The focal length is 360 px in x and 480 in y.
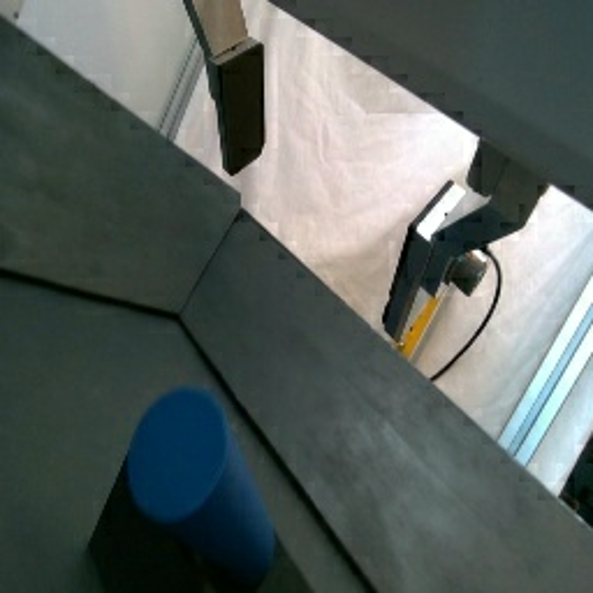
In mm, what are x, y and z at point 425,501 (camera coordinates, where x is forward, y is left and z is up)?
(385, -145, -162)

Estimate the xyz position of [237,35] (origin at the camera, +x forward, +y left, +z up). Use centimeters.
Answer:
(12.4, 1.8, 6.8)

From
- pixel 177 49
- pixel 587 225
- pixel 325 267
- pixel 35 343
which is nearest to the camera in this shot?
pixel 35 343

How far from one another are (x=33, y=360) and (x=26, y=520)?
12.8 centimetres

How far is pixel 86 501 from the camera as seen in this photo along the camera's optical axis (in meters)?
0.239

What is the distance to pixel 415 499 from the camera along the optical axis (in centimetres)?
38.7

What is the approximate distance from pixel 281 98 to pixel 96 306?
529 mm

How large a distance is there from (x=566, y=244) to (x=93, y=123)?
2.101ft

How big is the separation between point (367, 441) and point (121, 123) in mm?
441

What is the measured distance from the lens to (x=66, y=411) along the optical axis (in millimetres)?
285

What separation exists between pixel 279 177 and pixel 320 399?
41.3cm

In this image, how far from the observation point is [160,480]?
13.8 cm

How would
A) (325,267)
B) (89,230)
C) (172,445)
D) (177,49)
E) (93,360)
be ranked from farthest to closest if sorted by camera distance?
(177,49) > (325,267) > (89,230) > (93,360) > (172,445)

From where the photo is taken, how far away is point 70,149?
422mm

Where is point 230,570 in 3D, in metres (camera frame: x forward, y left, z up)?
(0.195, 0.032, -0.110)

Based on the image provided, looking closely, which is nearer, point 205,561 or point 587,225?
point 205,561

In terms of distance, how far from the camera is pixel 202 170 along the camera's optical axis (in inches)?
23.93

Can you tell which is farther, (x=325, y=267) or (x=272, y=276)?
(x=325, y=267)

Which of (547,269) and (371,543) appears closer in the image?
(371,543)

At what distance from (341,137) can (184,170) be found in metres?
0.311

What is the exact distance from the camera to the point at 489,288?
21.41 inches

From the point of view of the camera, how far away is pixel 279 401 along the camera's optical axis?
45.4 cm

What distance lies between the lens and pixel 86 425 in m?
0.287
